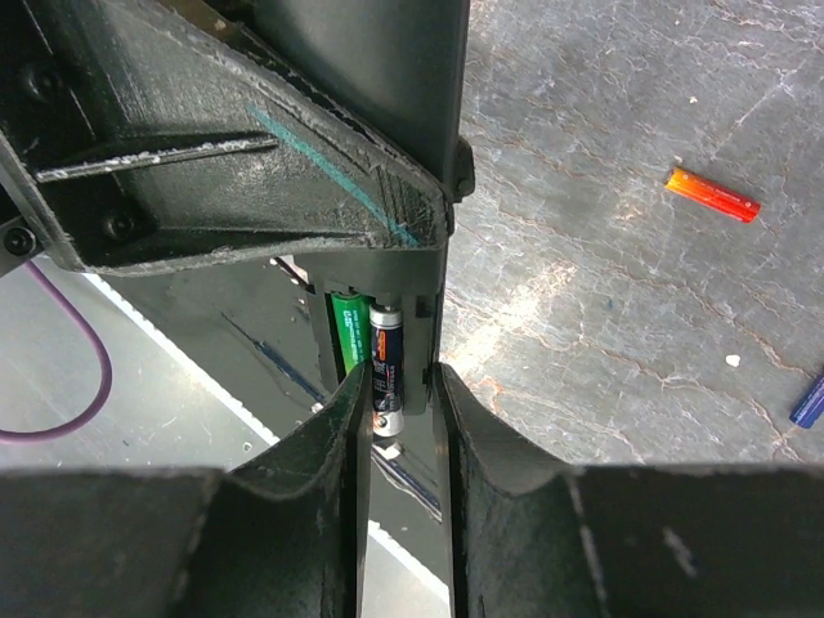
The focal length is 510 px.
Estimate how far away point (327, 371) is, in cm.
14.8
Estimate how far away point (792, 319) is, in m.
0.251
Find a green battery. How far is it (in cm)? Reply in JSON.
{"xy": [350, 308], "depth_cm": 12.8}
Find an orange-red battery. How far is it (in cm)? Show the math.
Pixel: (683, 183)
Edges: (670, 177), (755, 214)
Apparent size = sqrt((755 - 670)^2 + (214 - 177)^2) = 93 px
Real size ≈ 4.2 cm
Depth = focal length * real size / apparent size = 510 * 4.2 / 93 = 23.0 cm
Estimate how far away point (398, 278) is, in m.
0.116
